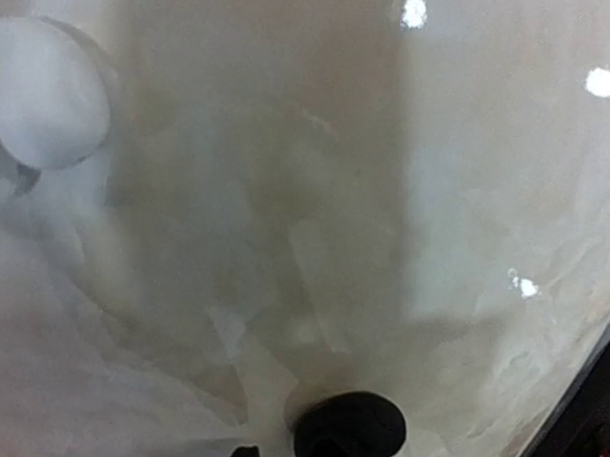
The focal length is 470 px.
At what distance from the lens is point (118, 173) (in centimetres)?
6.4

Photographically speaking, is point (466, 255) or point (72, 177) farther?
point (466, 255)

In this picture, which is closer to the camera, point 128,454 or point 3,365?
point 3,365

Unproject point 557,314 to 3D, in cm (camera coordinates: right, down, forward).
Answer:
(6.7, 2.3, 11.1)

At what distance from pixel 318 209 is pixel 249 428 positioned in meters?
0.06

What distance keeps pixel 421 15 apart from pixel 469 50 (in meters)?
0.01

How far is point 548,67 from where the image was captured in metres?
0.07

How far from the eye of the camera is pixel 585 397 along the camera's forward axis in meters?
0.13

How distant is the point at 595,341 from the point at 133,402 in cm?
13.3

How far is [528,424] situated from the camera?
0.14 metres

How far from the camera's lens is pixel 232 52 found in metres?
0.06

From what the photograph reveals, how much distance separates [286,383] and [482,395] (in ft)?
0.20

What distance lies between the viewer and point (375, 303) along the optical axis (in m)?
0.09

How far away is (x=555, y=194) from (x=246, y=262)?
65 mm

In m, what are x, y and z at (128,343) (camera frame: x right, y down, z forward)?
(-0.032, 0.021, 0.079)

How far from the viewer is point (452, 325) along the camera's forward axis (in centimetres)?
10.0

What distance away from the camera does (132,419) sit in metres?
0.09

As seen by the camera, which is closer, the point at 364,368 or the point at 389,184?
the point at 389,184

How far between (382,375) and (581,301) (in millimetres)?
60

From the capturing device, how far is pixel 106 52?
56 mm

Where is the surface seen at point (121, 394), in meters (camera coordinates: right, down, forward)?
(-0.037, 0.033, 0.085)
